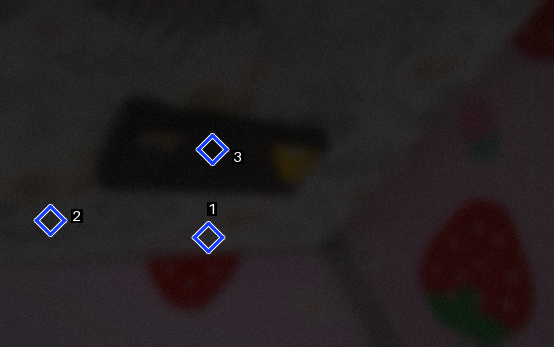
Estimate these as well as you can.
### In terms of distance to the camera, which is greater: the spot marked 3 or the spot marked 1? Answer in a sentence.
Comparing how far the spot marked 3 and the spot marked 1 are from the camera, the farther is the spot marked 1.

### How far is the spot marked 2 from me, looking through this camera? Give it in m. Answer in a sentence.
As far as I can tell, the spot marked 2 is 0.491 metres from the camera.

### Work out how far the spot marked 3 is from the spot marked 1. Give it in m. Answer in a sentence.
From the spot marked 3 to the spot marked 1 it is 0.200 metres.

